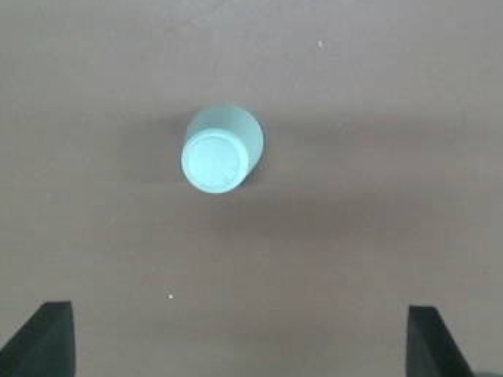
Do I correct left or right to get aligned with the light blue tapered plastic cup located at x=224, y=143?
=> left
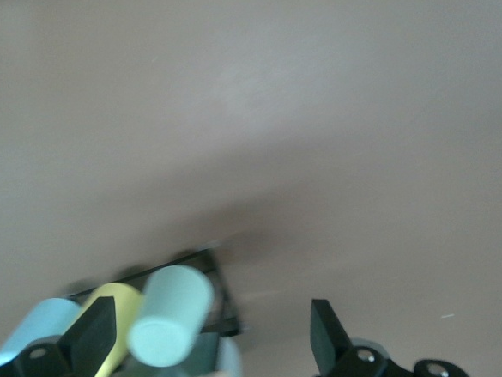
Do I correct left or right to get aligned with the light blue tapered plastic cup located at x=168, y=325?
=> left
